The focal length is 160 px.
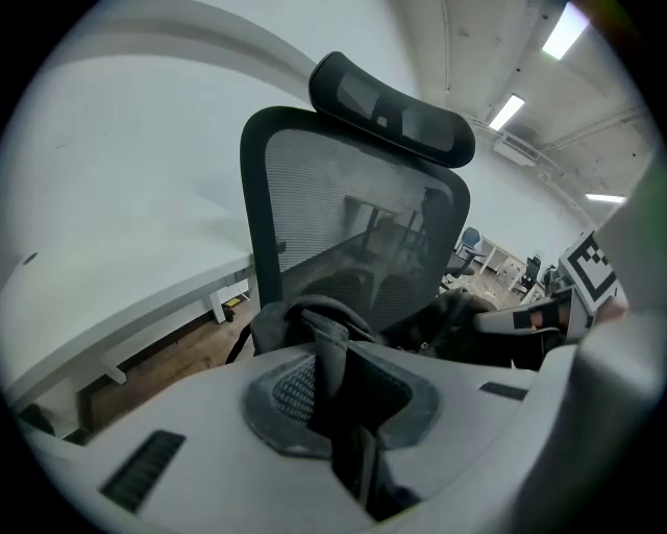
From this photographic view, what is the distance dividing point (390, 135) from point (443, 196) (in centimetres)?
19.9

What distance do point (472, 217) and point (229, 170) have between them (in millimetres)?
4626

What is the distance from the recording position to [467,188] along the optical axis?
0.313 meters

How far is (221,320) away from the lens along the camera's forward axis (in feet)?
2.797

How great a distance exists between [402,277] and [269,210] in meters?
0.304

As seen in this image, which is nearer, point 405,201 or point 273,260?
point 273,260

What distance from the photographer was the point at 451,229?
344 mm

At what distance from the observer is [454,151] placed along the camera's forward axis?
0.246 metres

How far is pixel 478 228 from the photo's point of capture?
3.030 m

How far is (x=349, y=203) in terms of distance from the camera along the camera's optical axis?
0.275 metres

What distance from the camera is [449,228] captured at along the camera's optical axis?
0.343 meters

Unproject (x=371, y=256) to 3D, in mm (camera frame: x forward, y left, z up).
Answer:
(305, -75, 17)

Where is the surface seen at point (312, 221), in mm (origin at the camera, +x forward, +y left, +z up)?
(262, 37, 74)

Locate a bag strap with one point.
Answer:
(334, 365)

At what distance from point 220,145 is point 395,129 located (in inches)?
27.06

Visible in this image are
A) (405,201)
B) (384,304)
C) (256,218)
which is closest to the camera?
(256,218)

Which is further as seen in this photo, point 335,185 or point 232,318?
point 232,318

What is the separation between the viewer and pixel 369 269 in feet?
1.021
